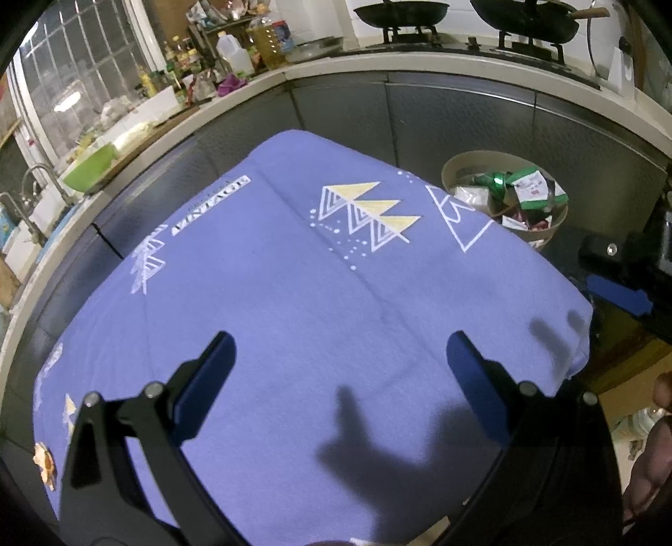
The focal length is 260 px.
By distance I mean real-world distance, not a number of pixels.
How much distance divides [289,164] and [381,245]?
25.0cm

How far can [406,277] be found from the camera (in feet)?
0.781

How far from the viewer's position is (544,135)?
1.207 ft

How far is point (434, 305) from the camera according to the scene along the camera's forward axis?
0.216 m

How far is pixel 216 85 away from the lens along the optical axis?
0.750 metres

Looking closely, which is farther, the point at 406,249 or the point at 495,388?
the point at 406,249

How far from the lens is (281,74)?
0.672m

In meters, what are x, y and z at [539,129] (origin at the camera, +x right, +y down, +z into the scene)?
(0.421, -0.290, 0.369)

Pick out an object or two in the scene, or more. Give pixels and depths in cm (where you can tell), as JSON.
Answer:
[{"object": "purple patterned cloth", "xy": [294, 315], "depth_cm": 24.0}, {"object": "small brownish scrap", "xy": [44, 462]}]

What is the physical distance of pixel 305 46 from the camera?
0.659m

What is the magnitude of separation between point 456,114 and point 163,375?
28.42 inches

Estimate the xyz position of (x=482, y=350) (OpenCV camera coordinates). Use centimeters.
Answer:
(11.7, 6.9, 18.2)

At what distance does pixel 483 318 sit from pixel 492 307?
0.015m

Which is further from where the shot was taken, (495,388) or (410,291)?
(410,291)

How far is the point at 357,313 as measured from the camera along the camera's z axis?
0.229 m

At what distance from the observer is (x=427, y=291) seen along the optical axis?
22.5 centimetres

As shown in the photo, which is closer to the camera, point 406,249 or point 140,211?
point 406,249

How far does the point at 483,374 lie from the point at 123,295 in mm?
494
